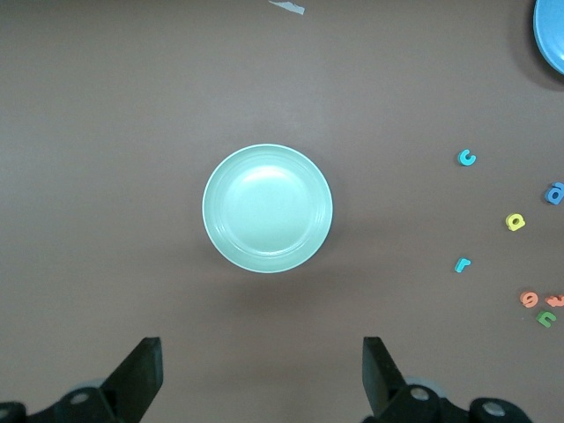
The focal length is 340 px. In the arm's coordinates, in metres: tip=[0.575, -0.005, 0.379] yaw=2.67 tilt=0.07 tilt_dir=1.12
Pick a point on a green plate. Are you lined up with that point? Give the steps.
Green plate: pixel (267, 204)
Spot straight below the gripper: (277, 216)
Error right in the image ~ -0.016 m
Error up in the image ~ 0.020 m
Image right, in the arm's axes = (cos(yaw), sin(yaw)) = (cos(2.67), sin(2.67)) = (-0.891, 0.454)
Image up, in the arm's axes = (-sin(yaw), cos(yaw)) = (-0.454, -0.891)
Move = error right * image right + error up * image up = -0.016 * (-0.891, 0.454) + 0.020 * (-0.454, -0.891) = (0.005, -0.025) m
New position = tip + move = (0.575, -0.005) + (0.005, -0.025) = (0.580, -0.030) m
Distance to move = sqrt(0.005**2 + (-0.025)**2) = 0.025 m
Lined up (within 0.02 m)? 0.025 >= 0.02, so no
